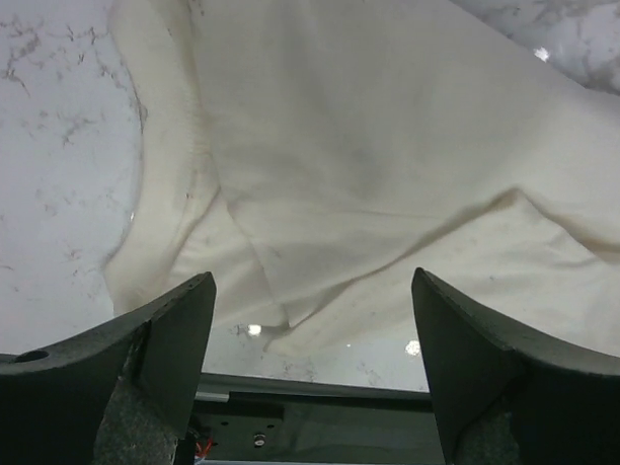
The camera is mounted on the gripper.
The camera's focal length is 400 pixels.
> Give me the range from the camera to the surface at <111, 250>.
214 millimetres.
> Tell me if the surface at <469, 237> is nearer to the camera than 600 millimetres. Yes or no?
Yes.
> distance camera the surface at <237, 385>
316 millimetres.
> Compute the depth of the surface at <419, 444> in camera coordinates.
421 millimetres.
